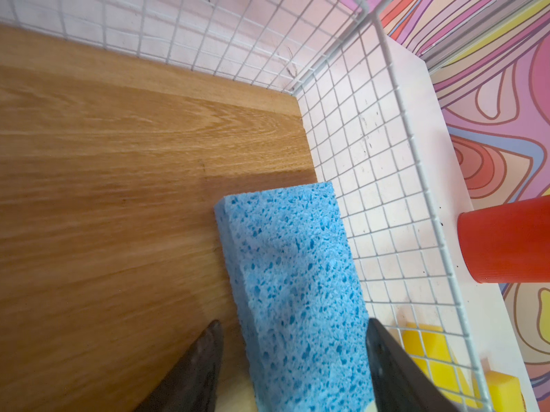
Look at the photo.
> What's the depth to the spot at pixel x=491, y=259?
Around 29.4 centimetres.
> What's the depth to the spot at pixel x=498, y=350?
Around 31.7 centimetres.
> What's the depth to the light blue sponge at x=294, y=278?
Around 11.6 centimetres.
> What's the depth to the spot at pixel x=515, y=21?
Around 37.1 centimetres.
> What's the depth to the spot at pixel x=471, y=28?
Around 40.7 centimetres.
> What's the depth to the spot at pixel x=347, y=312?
Around 13.0 centimetres.
